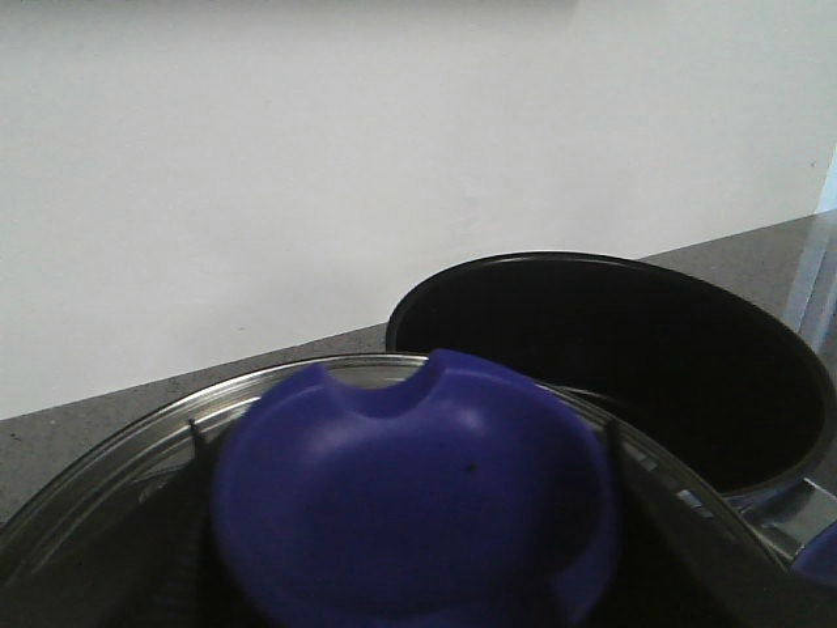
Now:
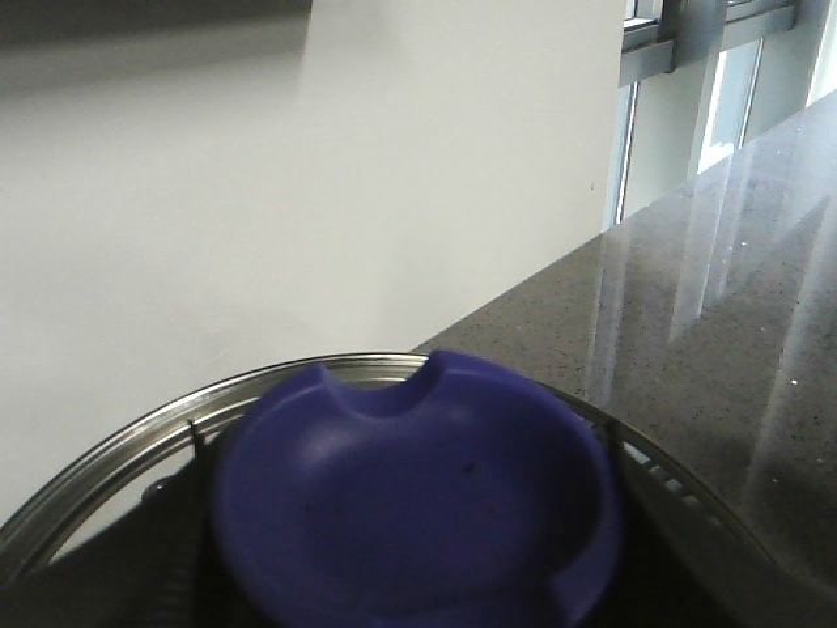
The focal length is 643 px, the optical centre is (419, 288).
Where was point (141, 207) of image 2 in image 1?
[454, 90]
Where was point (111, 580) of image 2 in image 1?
on the gripper
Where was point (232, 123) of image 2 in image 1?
[524, 40]
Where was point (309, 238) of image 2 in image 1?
[557, 144]
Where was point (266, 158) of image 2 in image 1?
[541, 72]
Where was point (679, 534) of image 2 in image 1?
on the gripper
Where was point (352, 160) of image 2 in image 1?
[604, 87]
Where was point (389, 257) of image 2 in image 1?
[615, 178]
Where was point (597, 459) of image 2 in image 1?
on the gripper
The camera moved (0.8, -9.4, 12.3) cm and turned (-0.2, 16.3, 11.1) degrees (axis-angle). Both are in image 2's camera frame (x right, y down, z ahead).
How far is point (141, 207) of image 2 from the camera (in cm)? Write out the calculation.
Match in image 1: (454, 90)
Lens distortion: small
Corrected for the turn = (454, 90) rotated by (0.2, -16.3, -11.1) degrees = (228, 96)
Parallax in y = 96 - 207 = -111 px
Pixels from centre = 96 - 288 = -192 px
Depth = (focal length * move down - pixels from centre * move ahead) / parallax = (643 * (-9.4) - (-192) * 12.3) / (-111) = (-6044.2 - (-2361.6)) / (-111) = -3682.6 / (-111) = 33.2 cm
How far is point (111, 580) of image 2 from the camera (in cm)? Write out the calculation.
Match in image 1: it moves with the camera, so can't triangulate
Depth by eye ≈ 7.2 cm
